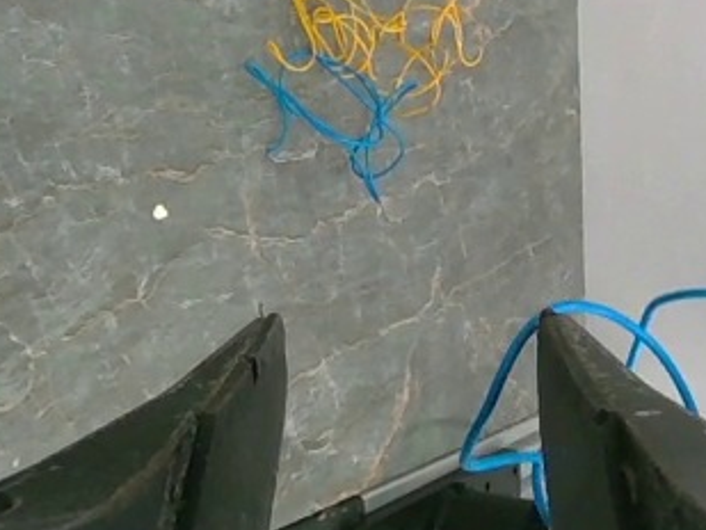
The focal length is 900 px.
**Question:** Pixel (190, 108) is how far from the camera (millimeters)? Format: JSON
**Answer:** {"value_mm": 384}

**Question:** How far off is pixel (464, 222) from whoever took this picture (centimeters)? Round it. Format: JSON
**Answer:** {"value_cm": 58}

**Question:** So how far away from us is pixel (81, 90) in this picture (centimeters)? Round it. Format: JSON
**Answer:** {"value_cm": 34}

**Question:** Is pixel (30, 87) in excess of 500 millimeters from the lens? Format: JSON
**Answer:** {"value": false}

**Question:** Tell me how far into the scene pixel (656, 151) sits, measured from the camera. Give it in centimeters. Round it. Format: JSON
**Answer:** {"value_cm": 75}

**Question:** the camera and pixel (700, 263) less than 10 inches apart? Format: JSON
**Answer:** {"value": false}

